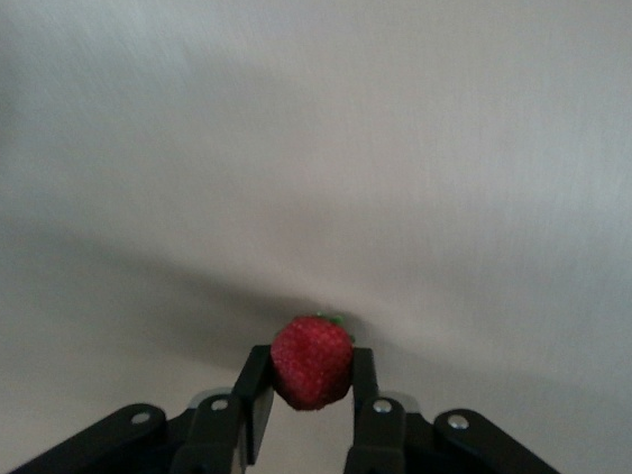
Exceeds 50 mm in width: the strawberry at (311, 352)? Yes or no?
No.
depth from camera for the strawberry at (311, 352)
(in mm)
147 mm.
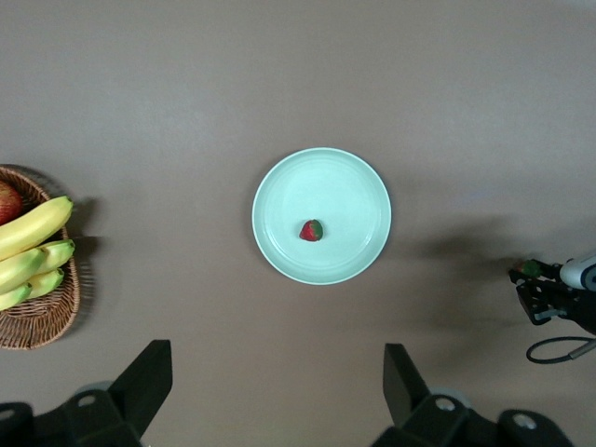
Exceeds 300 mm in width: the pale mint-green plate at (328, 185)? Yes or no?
No.
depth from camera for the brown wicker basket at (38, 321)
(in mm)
556 mm.
